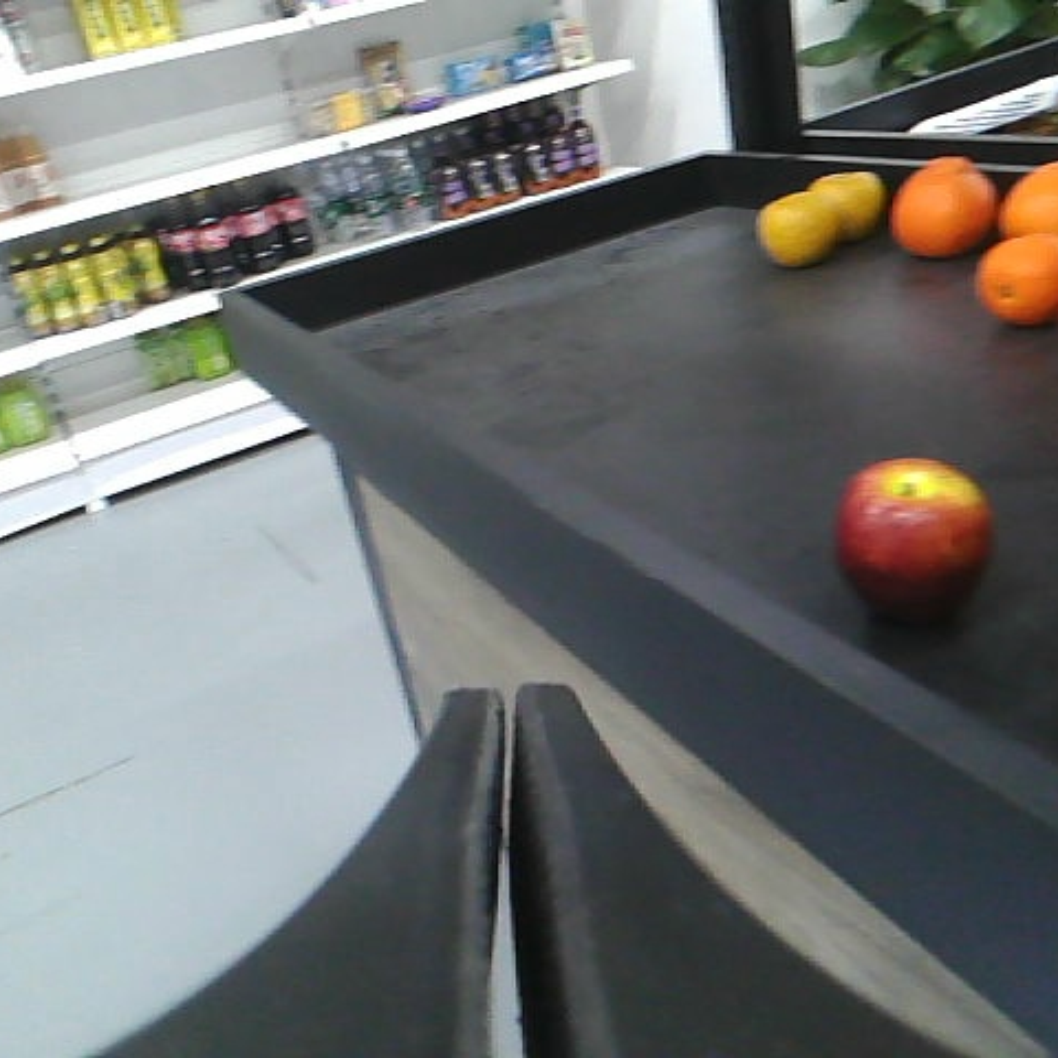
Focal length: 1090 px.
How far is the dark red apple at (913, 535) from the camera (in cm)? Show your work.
True size ≈ 8.4 cm
Edges: (913, 459), (913, 622)
Size in pixels = 622 - 459 = 163 px
Depth = focal length · true size / size in pixels = 1090 · 8.4 / 163 = 56.2 cm
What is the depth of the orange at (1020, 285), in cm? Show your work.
True size ≈ 7.5 cm
Edges: (1006, 321), (1042, 233)
Size in pixels = √((1042 - 1006)² + (321 - 233)²) = 95 px
Depth = focal length · true size / size in pixels = 1090 · 7.5 / 95 = 86.1 cm
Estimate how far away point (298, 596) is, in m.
2.188
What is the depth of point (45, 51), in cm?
282.3
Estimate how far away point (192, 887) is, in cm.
149.7
